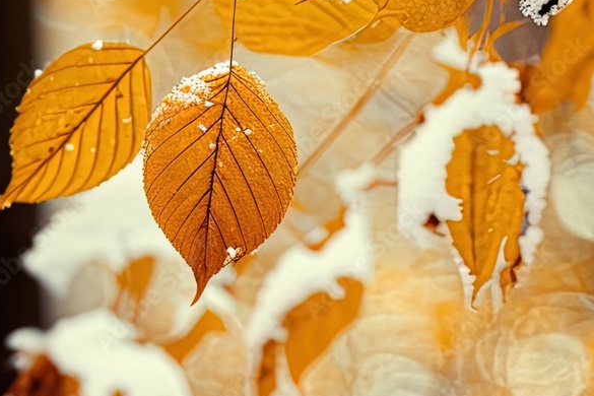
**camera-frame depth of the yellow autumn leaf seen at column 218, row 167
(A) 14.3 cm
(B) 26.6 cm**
B

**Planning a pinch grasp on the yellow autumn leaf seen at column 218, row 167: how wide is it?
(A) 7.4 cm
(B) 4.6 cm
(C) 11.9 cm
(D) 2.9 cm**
B

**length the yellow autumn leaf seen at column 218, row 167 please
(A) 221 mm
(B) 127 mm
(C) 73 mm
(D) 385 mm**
C

